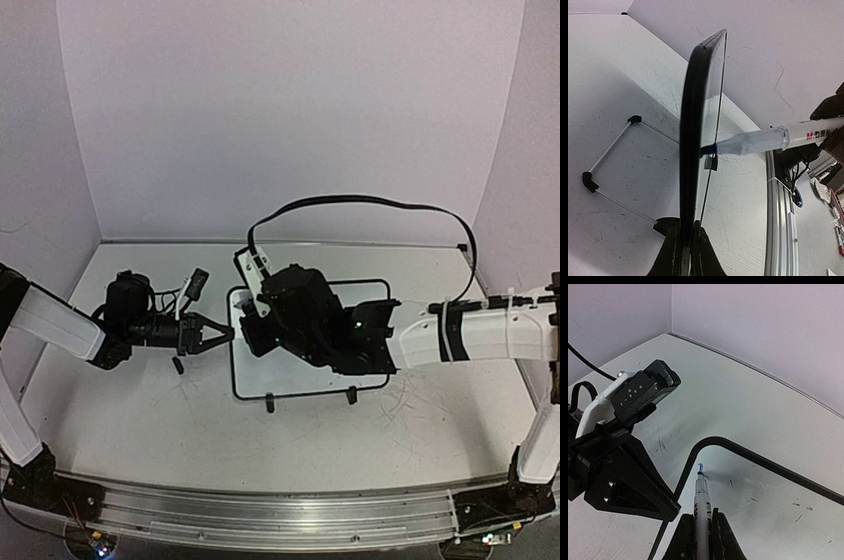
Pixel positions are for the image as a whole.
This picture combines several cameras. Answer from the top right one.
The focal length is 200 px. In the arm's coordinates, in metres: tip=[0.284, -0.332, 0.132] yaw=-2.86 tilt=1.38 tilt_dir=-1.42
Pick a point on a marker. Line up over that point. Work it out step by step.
Marker: at (768, 138)
Where the gripper would land: (615, 265)
Gap right in the image: about -0.008 m, after correcting for the viewing angle (in raw pixels, the point is right of the landing spot)
Gap up in the image: about 0.012 m
Image right, in the arm's axes = (cos(yaw), sin(yaw)) = (cos(-2.86), sin(-2.86)) = (-0.961, -0.278)
Image up, in the arm's axes = (-sin(yaw), cos(yaw)) = (0.278, -0.961)
Move = gap right * image right + gap up * image up = -0.008 * (-0.961, -0.278) + 0.012 * (0.278, -0.961) = (0.011, -0.009) m
Goal = tip + move = (0.284, -0.332) + (0.011, -0.009) = (0.295, -0.341) m
Length of the move = sqrt(0.011^2 + (-0.009)^2) = 0.014 m
Lined up before moving (within 0.02 m)? 0.014 < 0.02, so yes
